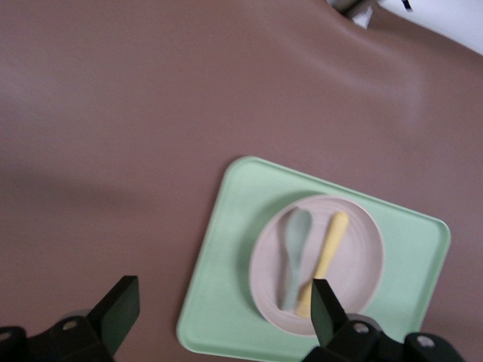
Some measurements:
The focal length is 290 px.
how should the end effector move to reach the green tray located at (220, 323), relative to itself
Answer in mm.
21 millimetres to the left, 141 millimetres down, 209 millimetres forward
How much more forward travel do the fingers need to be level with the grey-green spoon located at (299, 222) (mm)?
214 millimetres
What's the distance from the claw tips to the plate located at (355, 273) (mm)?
322 millimetres
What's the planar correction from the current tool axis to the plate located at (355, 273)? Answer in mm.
173 millimetres to the right, 91 millimetres down
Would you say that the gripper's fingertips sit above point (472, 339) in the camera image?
yes
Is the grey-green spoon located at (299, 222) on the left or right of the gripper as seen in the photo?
right
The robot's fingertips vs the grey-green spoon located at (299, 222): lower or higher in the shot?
lower
